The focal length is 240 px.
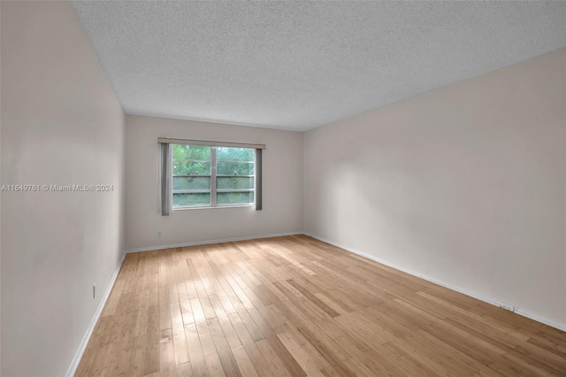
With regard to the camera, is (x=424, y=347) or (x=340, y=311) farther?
(x=340, y=311)

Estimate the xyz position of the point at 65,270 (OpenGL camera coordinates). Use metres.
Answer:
(-1.43, -0.54, -1.56)

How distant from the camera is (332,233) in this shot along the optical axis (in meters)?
5.08

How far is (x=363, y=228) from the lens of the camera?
14.2 ft

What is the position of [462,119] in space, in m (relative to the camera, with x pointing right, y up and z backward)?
(2.18, 0.84, -2.90)

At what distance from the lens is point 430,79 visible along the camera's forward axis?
9.46 feet

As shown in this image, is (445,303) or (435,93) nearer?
(445,303)

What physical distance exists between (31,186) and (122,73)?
2073mm

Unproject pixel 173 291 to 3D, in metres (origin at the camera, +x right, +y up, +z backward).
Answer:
(-1.32, -1.25, -2.89)

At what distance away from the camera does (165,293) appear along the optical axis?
284 cm

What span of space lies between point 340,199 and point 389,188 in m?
1.17

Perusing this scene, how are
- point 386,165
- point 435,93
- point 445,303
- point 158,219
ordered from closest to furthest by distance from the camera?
point 445,303
point 435,93
point 386,165
point 158,219

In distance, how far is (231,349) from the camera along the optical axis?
1895 mm

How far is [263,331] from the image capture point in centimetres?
212

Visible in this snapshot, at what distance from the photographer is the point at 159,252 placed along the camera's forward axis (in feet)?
14.5

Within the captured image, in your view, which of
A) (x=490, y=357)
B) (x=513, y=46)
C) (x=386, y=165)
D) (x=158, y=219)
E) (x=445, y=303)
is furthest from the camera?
(x=158, y=219)

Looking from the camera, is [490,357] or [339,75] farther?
[339,75]

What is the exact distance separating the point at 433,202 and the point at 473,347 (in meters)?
1.76

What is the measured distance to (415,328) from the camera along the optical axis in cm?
217

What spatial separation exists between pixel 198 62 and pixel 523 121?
133 inches

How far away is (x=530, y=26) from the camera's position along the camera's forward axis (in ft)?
6.20

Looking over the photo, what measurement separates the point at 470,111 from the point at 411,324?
2.48 m

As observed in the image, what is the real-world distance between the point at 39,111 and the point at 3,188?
498 mm
